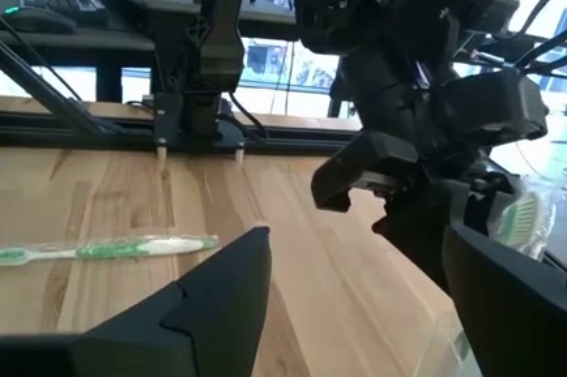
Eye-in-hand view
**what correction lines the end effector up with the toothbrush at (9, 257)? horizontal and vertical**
About 277 mm to the left and 140 mm down.

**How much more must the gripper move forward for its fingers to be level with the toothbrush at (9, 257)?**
Approximately 208 mm.

